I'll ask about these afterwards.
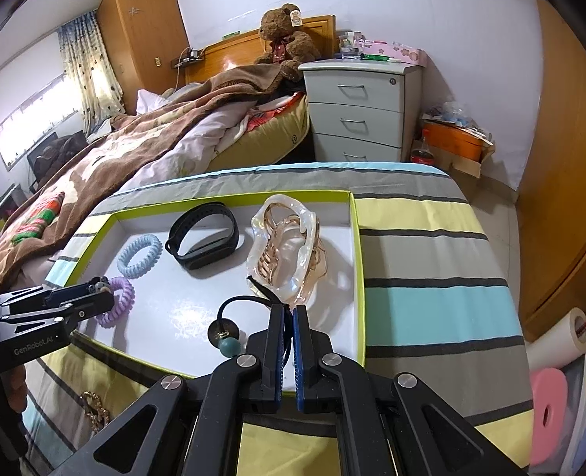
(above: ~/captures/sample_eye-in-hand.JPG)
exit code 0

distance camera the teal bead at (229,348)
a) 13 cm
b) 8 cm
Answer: a) 13 cm
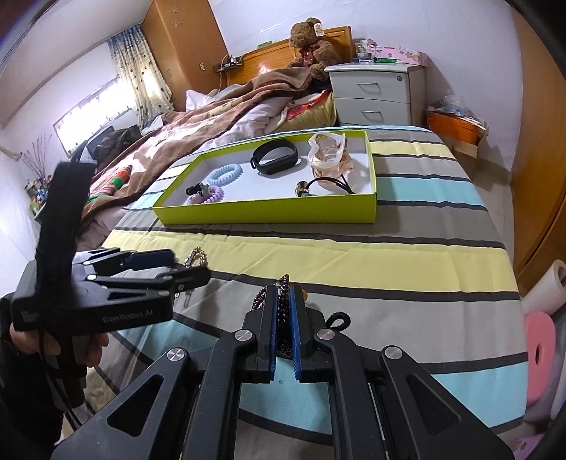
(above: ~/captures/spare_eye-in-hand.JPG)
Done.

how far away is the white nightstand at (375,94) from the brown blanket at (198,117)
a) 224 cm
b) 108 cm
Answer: b) 108 cm
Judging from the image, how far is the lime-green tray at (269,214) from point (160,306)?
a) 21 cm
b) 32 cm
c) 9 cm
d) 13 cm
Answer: d) 13 cm
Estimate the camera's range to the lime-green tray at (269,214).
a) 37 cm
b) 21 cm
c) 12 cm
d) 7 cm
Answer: b) 21 cm
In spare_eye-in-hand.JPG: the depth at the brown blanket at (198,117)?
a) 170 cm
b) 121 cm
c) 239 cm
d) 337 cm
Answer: b) 121 cm
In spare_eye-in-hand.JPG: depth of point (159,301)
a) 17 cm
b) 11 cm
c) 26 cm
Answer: b) 11 cm
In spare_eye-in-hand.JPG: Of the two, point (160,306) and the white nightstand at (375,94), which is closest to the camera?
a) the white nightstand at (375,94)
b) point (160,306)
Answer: b) point (160,306)
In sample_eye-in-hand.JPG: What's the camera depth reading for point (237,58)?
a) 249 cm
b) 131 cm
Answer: b) 131 cm
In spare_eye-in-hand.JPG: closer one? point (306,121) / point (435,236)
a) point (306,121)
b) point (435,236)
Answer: b) point (435,236)
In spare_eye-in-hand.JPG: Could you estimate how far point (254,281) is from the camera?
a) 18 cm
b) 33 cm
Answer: a) 18 cm
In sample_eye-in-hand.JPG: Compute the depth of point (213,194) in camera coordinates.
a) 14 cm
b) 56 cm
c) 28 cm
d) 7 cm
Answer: c) 28 cm
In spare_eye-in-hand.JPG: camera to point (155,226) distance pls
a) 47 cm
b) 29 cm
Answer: b) 29 cm
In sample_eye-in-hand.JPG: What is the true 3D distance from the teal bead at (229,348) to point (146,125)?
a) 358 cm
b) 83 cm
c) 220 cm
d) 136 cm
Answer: d) 136 cm
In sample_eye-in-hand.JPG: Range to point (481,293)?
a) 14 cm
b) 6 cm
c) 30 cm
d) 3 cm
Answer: a) 14 cm
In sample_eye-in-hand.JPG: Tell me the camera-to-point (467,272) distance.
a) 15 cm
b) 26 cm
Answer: a) 15 cm
